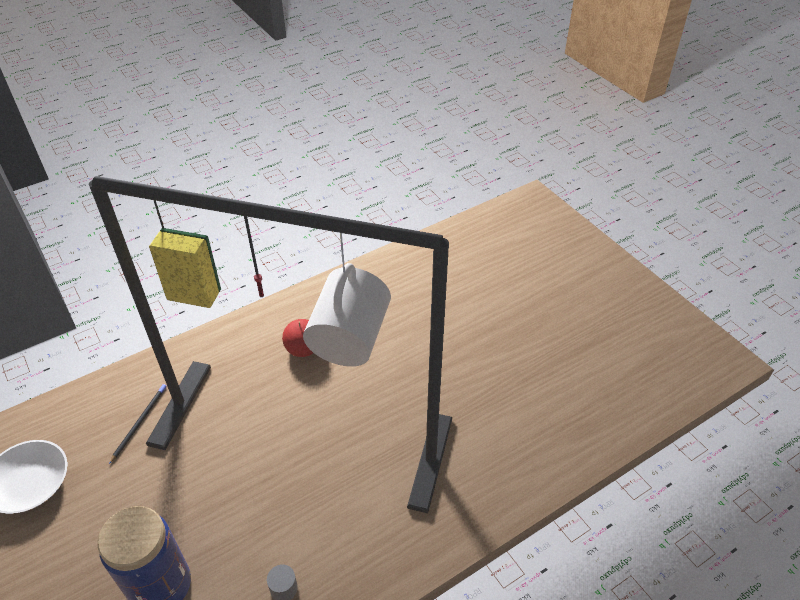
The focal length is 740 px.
From the camera, how far is pixel x=39, y=299?
=> 207.1 centimetres.
Camera-to-mug near x=347, y=316 range?
=> 84.7 centimetres.
i need the depth for the sponge near x=186, y=267
=> 85.3 centimetres.
Range to the cylinder near x=282, y=582?
=> 93.3 centimetres.
which one is more distant pixel x=735, y=55 or the bowl near x=30, y=475
=> Pixel x=735, y=55.
Which has more distance from the camera: pixel x=10, y=16 or pixel x=136, y=291?
=> Pixel x=10, y=16.
